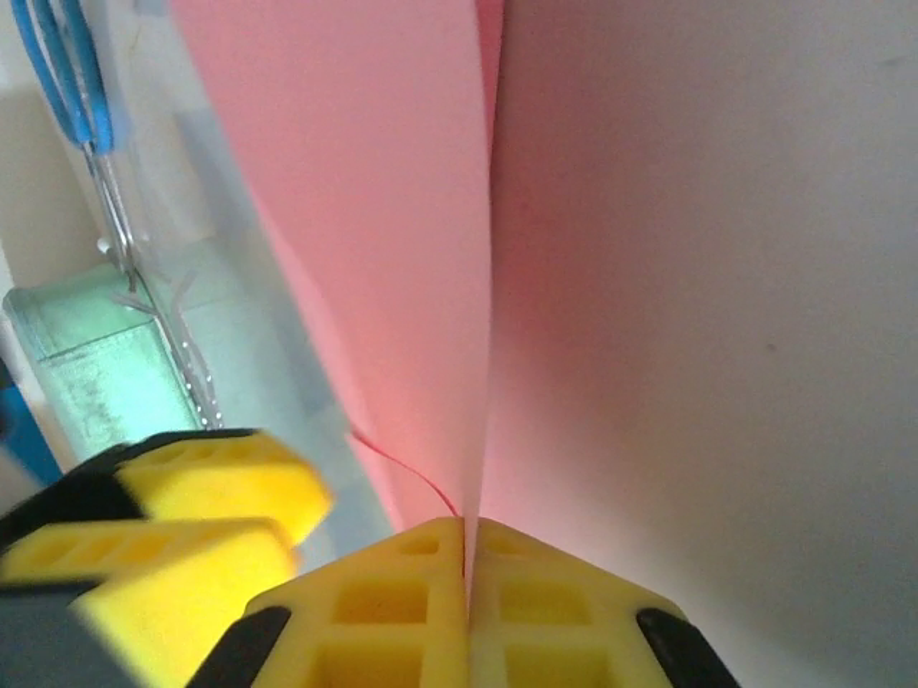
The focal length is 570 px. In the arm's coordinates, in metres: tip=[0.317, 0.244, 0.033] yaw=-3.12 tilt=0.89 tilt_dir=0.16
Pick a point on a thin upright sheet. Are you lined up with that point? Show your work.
Thin upright sheet: pixel (386, 245)
Spot straight below the gripper: (550, 486)
Error right in the image ~ -0.050 m
Error up in the image ~ 0.031 m
Image right, in the arm's axes = (cos(yaw), sin(yaw)) = (cos(-3.12), sin(-3.12)) = (-1.000, -0.022)
Image up, in the arm's axes = (-sin(yaw), cos(yaw)) = (0.022, -1.000)
Move = error right * image right + error up * image up = -0.050 * (-1.000, -0.022) + 0.031 * (0.022, -1.000) = (0.051, -0.030) m
Target = tip + move = (0.317, 0.244) + (0.051, -0.030) = (0.368, 0.214) m
Length of the move = sqrt(0.051**2 + (-0.030)**2) = 0.059 m
Lined up (within 0.02 m)? 0.059 >= 0.02, so no
